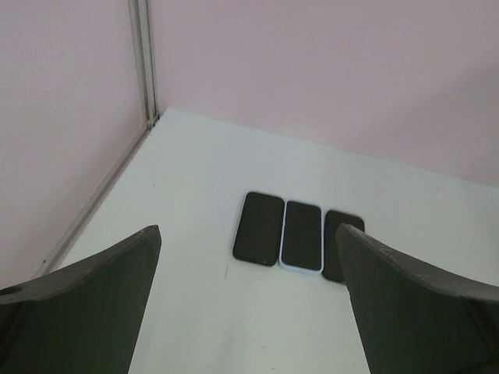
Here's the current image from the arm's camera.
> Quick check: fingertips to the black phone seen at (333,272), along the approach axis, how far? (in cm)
Around 13.4 cm forward.
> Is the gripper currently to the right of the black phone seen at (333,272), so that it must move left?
Nope.
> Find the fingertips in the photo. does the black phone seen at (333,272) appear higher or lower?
The black phone seen at (333,272) is lower in the photo.
